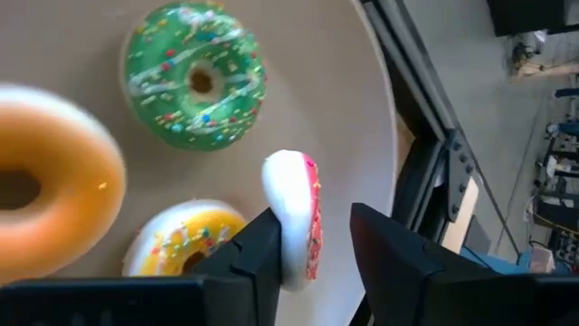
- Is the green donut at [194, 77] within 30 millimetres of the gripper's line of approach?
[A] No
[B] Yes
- A
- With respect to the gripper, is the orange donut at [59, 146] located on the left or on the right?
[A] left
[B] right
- A
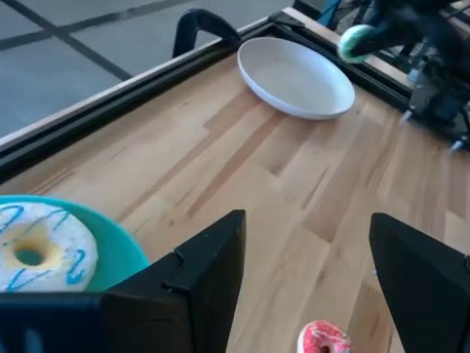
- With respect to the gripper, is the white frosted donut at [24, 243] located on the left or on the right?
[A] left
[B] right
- A
